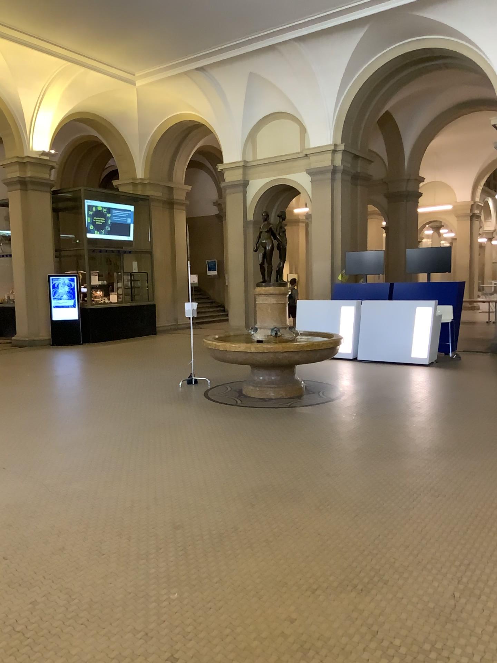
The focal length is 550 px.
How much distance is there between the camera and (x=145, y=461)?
15.8 feet

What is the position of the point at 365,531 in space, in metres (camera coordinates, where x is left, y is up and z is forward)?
(-0.74, -1.29, 3.45)

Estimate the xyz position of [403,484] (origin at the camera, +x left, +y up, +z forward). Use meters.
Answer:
(-1.19, -1.22, 4.19)

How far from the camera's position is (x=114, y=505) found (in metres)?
3.91

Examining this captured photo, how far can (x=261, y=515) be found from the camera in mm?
3707

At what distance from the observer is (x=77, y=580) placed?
9.66 feet

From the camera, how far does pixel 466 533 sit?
3.38 meters

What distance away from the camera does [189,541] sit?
11.0 feet

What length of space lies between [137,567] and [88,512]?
34.2 inches

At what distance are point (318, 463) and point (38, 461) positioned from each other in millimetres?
2424

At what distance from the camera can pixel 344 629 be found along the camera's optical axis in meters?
2.50

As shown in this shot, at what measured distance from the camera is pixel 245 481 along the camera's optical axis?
4.32m

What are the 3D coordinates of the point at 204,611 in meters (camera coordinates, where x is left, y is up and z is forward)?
(0.21, -1.38, 2.65)

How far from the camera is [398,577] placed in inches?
115
